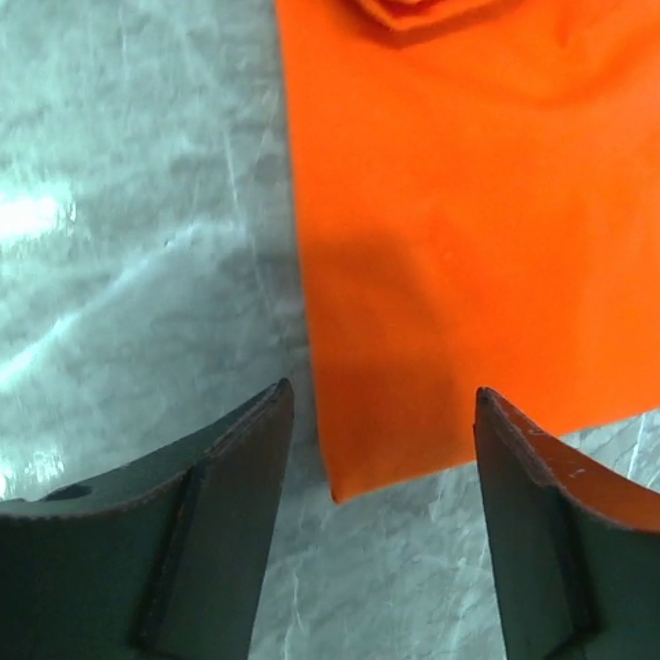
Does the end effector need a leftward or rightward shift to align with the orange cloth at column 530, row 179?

Right, no doubt.

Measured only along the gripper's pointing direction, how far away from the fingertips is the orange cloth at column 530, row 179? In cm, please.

It's 8.4cm.

